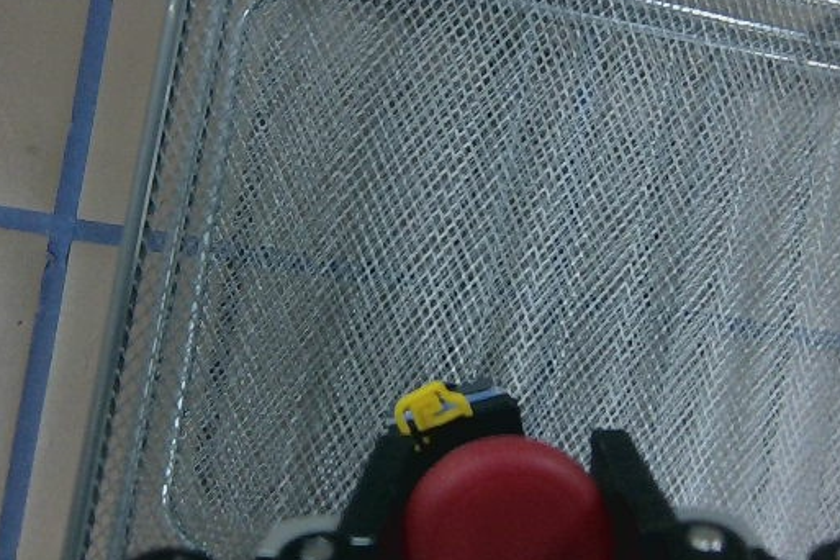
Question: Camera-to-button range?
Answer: approx. 12.9 centimeters

